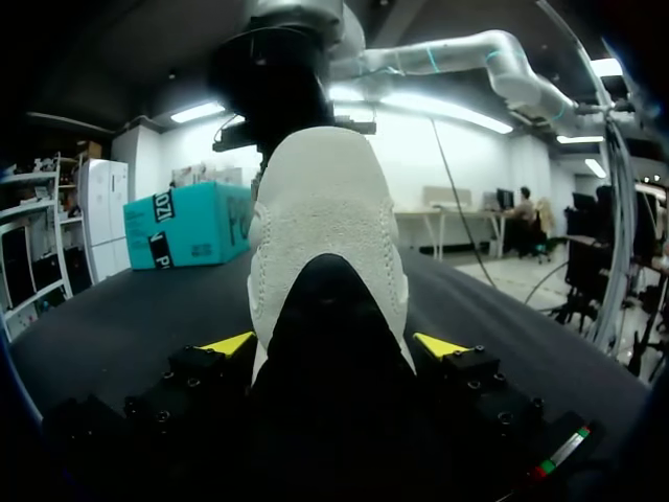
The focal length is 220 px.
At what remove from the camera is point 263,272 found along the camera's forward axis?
9.3cm

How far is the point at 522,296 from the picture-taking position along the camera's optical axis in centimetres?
166.8

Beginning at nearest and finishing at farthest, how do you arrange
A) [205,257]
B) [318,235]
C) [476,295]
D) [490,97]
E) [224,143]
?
[318,235] < [224,143] < [476,295] < [205,257] < [490,97]

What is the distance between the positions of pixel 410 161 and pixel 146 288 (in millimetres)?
3506

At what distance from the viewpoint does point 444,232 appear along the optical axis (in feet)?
10.871

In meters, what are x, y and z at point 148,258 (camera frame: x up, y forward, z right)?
(-0.005, 0.357, -0.408)

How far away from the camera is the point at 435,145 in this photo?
3041 mm

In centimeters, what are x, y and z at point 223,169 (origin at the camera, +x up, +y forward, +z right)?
(120.4, 262.6, -156.1)

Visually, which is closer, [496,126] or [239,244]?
[239,244]

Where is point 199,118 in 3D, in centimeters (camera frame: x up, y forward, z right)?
(222.2, 254.2, -219.7)

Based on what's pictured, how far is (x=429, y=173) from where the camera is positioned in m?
3.120

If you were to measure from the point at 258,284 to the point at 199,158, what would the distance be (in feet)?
11.980

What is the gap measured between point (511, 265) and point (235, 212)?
368.6cm

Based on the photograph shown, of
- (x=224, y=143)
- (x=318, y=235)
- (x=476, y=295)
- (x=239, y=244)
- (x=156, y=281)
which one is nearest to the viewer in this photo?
(x=318, y=235)

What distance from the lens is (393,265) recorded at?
9.5 cm

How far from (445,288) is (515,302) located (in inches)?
3.26

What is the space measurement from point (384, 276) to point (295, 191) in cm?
5.3

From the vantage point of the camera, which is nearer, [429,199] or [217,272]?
[217,272]

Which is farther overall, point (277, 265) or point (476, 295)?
point (476, 295)

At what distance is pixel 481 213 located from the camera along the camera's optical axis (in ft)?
9.815

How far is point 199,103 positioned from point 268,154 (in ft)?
10.993

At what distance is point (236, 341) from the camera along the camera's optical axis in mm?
92

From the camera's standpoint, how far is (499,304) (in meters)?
0.165
